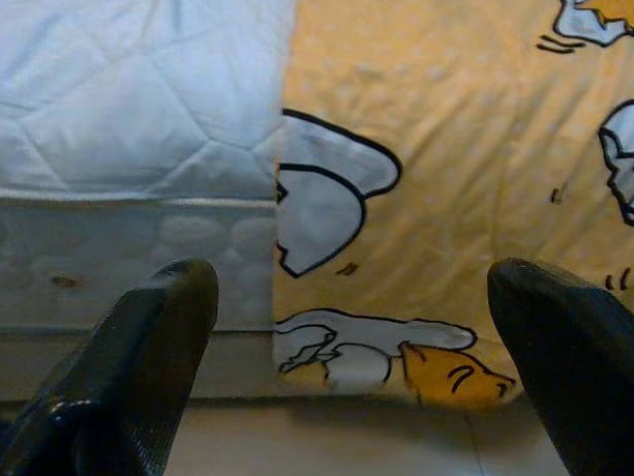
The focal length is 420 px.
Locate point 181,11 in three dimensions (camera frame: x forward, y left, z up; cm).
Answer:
(44.6, 14.4, 24.1)

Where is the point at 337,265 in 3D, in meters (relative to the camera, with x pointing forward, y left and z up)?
(0.438, -0.021, -0.029)

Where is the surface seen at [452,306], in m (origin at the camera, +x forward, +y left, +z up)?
(0.472, -0.153, -0.078)

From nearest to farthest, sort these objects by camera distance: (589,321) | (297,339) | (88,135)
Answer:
1. (589,321)
2. (88,135)
3. (297,339)

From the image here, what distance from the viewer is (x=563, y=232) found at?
16.53 inches

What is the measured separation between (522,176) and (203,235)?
317mm

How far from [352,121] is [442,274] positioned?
7.38 inches

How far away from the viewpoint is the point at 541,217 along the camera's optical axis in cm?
41.2

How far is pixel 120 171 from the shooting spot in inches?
14.56

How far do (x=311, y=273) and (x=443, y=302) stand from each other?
152 mm

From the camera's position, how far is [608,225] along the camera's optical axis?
0.413 m

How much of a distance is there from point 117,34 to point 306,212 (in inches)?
10.03

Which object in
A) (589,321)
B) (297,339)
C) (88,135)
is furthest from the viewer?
(297,339)

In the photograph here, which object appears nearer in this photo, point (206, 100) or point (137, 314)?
point (137, 314)

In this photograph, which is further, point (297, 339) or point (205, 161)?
point (297, 339)

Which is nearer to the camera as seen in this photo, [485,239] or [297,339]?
[485,239]

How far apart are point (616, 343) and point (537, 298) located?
0.059ft

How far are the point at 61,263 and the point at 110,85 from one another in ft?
0.637

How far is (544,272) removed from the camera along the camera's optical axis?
0.276ft

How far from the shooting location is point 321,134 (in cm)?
37.5

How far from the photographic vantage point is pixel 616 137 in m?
0.379

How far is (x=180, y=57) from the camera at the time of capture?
1.303 feet

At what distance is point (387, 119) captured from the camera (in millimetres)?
375
